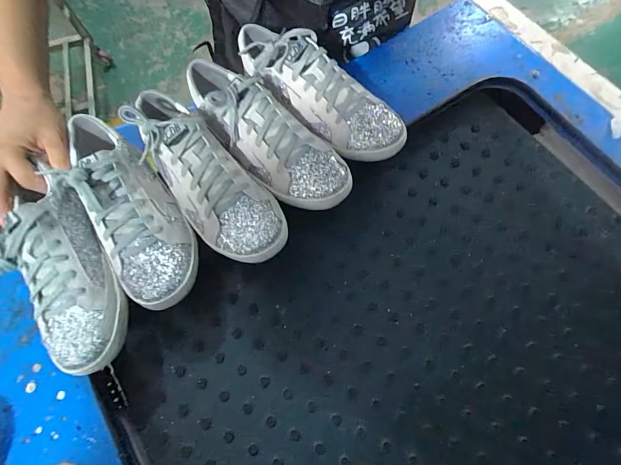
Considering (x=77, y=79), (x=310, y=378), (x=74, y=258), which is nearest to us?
(x=74, y=258)

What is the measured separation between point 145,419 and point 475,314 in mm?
375

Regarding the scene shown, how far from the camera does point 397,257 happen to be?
1.362 feet

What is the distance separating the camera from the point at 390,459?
34.7 centimetres

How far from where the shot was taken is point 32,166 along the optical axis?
36.7 centimetres

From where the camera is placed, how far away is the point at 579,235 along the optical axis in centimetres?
41.5

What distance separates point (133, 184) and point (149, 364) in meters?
0.197

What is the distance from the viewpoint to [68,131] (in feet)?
1.272

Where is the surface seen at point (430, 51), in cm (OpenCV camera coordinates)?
(17.5, -26.5, 50.0)

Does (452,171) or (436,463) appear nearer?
(436,463)

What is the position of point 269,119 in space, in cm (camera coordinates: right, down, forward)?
(-4.5, -12.6, 38.1)

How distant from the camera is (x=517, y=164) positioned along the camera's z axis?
45.1 centimetres

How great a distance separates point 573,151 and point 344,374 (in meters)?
0.408

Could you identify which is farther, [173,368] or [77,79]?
[77,79]

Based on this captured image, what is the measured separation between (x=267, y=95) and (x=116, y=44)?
1567mm

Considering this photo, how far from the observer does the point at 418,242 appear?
42.1cm

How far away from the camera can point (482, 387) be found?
14.40 inches

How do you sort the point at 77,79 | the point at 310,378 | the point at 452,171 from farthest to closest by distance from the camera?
the point at 77,79, the point at 452,171, the point at 310,378

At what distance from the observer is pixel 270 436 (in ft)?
1.162

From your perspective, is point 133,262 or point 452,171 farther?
point 452,171

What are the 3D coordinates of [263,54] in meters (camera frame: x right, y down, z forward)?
(-0.057, -0.214, 0.411)

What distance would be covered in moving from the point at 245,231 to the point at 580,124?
0.452 m

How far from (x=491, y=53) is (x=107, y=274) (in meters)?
0.573
